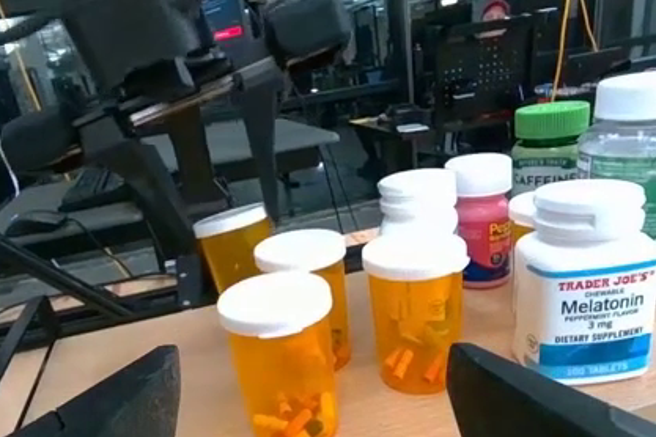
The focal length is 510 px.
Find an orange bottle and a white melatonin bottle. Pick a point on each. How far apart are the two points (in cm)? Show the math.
Orange bottle: at (279, 363), depth ≈ 19.2 cm
White melatonin bottle: at (592, 285), depth ≈ 20.2 cm
Offset across the image ≈ 12.9 cm
Depth offset = 20.2 - 19.2 = 1.0 cm
Distance = √(offset across the image² + depth offset²) = √(12.9² + 1.0²) = 12.9 cm
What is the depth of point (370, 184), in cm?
342.9
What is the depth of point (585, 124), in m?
0.322
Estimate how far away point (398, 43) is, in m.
3.313
